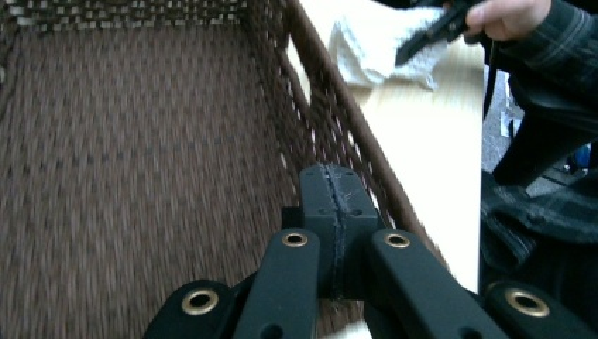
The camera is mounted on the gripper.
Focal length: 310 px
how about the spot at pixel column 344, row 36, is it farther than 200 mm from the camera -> Yep.
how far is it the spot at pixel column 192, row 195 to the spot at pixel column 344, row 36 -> 230 mm
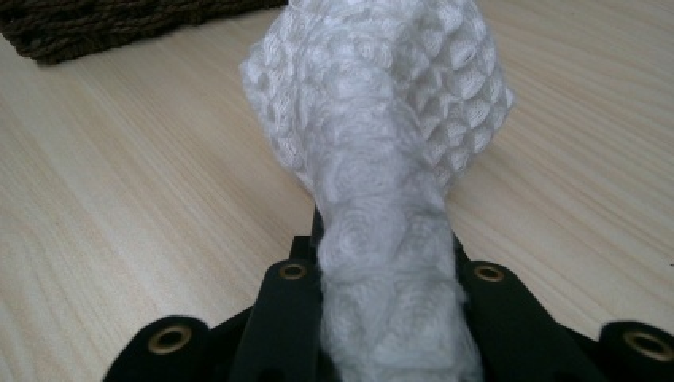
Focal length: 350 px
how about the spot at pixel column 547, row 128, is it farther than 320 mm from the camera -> Nope.
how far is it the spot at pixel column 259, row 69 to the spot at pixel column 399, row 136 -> 60 mm
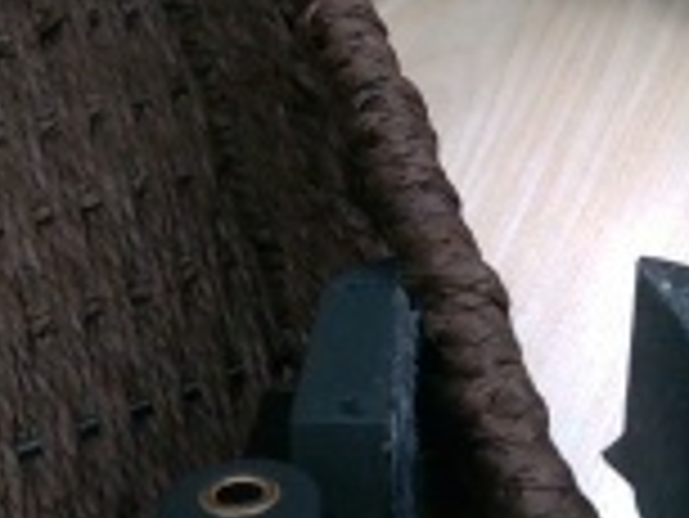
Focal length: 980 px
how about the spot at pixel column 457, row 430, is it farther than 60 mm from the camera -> Yep.
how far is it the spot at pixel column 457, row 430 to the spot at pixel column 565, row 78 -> 187 mm
